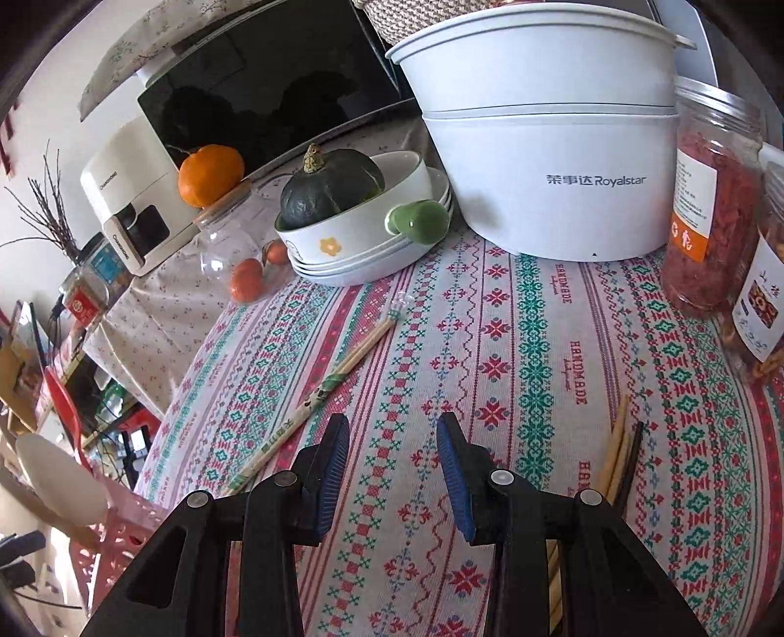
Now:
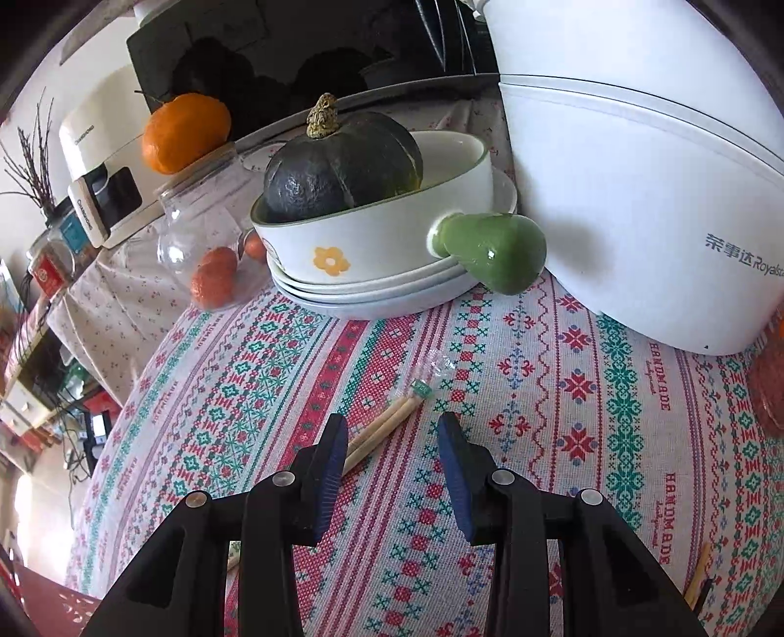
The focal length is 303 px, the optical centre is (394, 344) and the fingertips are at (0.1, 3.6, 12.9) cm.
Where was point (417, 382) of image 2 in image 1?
[392, 311]
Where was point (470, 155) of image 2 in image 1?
[411, 164]
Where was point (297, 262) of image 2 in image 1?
[310, 251]
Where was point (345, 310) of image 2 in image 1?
[344, 278]
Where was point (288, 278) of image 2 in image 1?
[305, 264]
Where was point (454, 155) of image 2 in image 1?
[402, 166]
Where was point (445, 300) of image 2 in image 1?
[407, 263]
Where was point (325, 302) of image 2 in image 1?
[331, 274]
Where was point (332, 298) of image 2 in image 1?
[335, 270]
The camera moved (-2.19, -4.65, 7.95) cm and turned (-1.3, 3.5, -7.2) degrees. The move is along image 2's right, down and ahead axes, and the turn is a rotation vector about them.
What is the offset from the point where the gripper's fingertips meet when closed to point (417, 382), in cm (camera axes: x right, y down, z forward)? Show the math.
In image 1: (392, 311)
Lens distortion: small
Without the rotation = (392, 311) rotated by (1.3, -3.5, 7.2) degrees = (378, 303)
Disparity in y = 303 - 382 = -79 px
Pixels from centre = 303 - 344 = -41 px
Depth = (focal length * move down - pixels from centre * move ahead) / disparity = (303 * (-4.65) - (-41) * 7.95) / (-79) = (-1408.95 - (-325.95)) / (-79) = -1083 / (-79) = 13.7 cm
Right of the camera = (x - centre x) * depth / focal length = (417 - 394) * 13.7 / 303 = 1.0 cm
Down from the camera = (y - centre y) * depth / focal length = (382 - 344) * 13.7 / 303 = 1.7 cm
From the fingertips = (right, down, depth) - fingertips = (1.0, 1.7, 13.7) - (0.1, 3.6, 12.9) = (0.9, -1.9, 0.8) cm
Would the fingertips close on that exact spot? maybe
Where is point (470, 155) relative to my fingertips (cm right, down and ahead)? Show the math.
In image 1: (411, 164)
Lens distortion: too large to triangulate
Depth ≈ 13.9 cm
Right of the camera ≈ 4.2 cm
Down from the camera ≈ -10.4 cm
From the fingertips = (right, down, depth) - fingertips = (4.2, -10.4, 13.9) - (0.1, 3.6, 12.9) = (4.1, -14.0, 1.0) cm
Would the fingertips close on that exact spot? no
